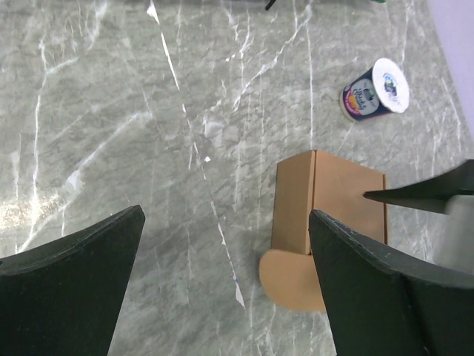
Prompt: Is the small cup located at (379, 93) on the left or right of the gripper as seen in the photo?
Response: right

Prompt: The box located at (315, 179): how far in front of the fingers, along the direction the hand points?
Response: about 3.8 in

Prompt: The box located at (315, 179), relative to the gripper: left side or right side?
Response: right

